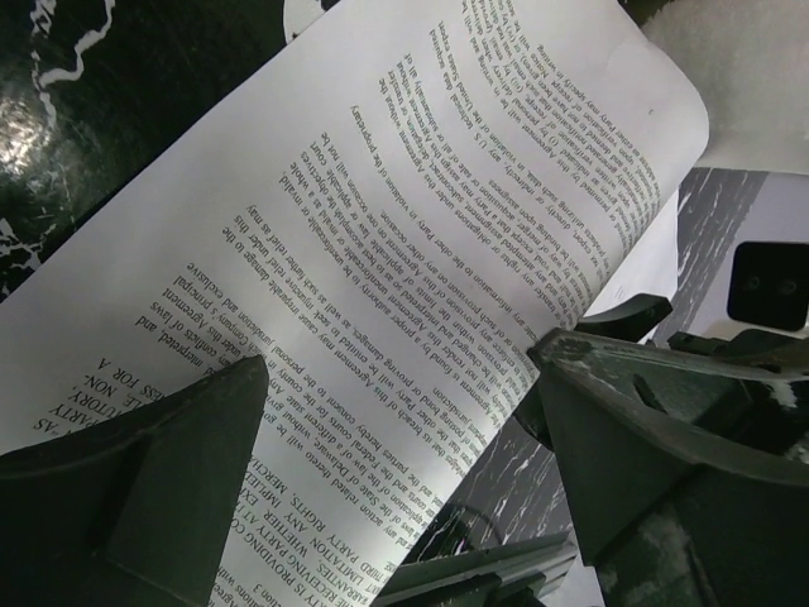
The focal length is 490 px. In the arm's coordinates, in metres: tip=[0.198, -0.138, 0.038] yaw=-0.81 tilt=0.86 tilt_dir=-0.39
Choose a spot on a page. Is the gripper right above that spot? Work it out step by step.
Page: pixel (422, 190)
Where the gripper would land: (373, 355)
Offset right in the image: about 0.034 m
Offset up in the image: about 0.043 m
Image right, in the arm's axes = (cos(yaw), sin(yaw)) = (cos(-0.81), sin(-0.81)) = (0.689, -0.724)
Image up, in the arm's axes = (-sin(yaw), cos(yaw)) = (0.724, 0.689)
Move = offset right * image right + offset up * image up = 0.034 * (0.689, -0.724) + 0.043 * (0.724, 0.689) = (0.055, 0.005) m
New position = tip + move = (0.198, -0.138) + (0.055, 0.005) = (0.253, -0.133) m
Distance to move = sqrt(0.055^2 + 0.005^2) = 0.055 m
Lined up (within 0.02 m)? 0.055 >= 0.02, so no
